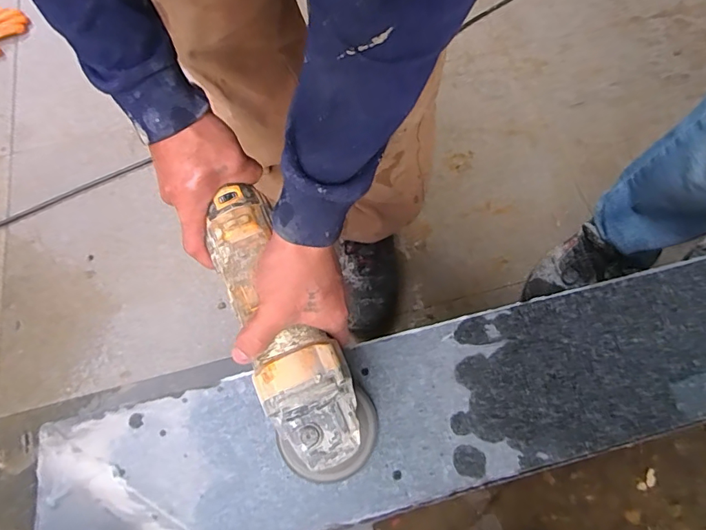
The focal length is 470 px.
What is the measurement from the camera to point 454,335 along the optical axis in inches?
18.15

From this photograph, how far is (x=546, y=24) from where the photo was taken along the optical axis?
1.175m

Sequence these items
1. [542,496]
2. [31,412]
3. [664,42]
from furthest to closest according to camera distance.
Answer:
[664,42], [31,412], [542,496]

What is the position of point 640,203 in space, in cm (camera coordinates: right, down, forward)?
(44.9, -9.6, 70.8)

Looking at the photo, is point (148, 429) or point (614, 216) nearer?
point (148, 429)

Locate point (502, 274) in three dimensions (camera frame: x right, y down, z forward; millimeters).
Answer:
(292, 18, 900)

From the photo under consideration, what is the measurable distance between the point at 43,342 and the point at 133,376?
0.197 metres

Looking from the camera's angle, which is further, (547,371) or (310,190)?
(547,371)

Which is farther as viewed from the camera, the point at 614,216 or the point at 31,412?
the point at 31,412

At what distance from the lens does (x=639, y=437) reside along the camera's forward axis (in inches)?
16.17

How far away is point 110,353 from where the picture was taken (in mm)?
892

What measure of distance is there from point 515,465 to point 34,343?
897mm

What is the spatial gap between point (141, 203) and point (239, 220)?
0.723m

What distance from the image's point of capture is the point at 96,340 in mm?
903

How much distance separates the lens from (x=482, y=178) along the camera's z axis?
997mm

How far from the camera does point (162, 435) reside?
44.2cm

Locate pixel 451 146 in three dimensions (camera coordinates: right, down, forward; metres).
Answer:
(0.224, -0.269, 1.052)

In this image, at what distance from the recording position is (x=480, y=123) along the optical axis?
1.068 meters

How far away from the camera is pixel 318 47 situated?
0.963ft

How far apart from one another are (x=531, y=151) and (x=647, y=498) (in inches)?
28.31

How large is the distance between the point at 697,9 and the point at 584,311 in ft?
3.885

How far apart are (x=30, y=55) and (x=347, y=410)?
51.45 inches

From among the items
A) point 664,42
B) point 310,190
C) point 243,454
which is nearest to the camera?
point 310,190
